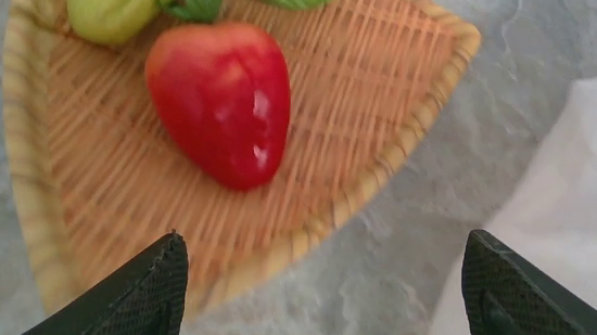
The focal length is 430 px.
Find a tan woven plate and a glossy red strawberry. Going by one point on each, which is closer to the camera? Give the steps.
Tan woven plate: at (397, 62), depth ≈ 23.7 cm
Glossy red strawberry: at (221, 118), depth ≈ 16.6 cm
Comparison: 16.6 < 23.7
Closer: glossy red strawberry
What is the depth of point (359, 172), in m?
0.196
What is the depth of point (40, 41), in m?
0.173
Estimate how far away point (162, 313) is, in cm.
8.3
